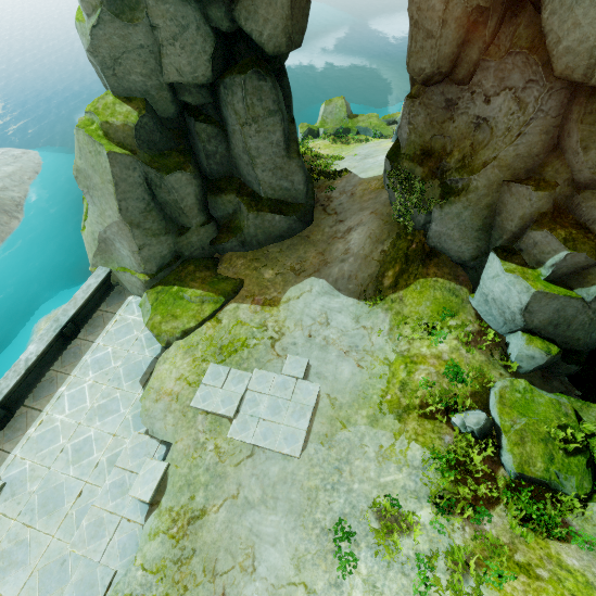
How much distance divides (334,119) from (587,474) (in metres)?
29.8

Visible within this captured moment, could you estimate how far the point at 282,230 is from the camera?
1608 cm

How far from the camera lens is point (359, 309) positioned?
45.0ft

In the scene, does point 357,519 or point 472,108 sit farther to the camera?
point 472,108

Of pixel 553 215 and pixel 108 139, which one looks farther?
pixel 108 139

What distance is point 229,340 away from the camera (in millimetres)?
13368

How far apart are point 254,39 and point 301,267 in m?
8.42

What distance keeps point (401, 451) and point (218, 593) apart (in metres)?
5.89

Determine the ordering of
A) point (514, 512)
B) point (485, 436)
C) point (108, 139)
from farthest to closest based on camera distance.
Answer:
point (108, 139) > point (485, 436) > point (514, 512)

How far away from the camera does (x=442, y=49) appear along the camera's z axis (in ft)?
30.1

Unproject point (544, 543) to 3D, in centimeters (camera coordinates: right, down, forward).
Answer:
(558, 554, 788)

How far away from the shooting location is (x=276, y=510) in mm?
9827

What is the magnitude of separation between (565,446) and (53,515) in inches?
575

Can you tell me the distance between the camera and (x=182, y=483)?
1057 cm

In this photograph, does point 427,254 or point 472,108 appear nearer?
point 472,108

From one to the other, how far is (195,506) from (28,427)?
7.30 metres

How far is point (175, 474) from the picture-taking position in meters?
10.7

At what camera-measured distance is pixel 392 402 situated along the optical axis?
35.9 feet

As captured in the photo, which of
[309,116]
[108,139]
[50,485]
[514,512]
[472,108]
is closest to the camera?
[514,512]

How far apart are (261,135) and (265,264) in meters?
5.35

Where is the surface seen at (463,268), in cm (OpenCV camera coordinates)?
(571, -103, 1184)

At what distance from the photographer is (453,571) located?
778 cm

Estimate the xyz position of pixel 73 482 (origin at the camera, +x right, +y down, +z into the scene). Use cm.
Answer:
(-717, 588, 1146)
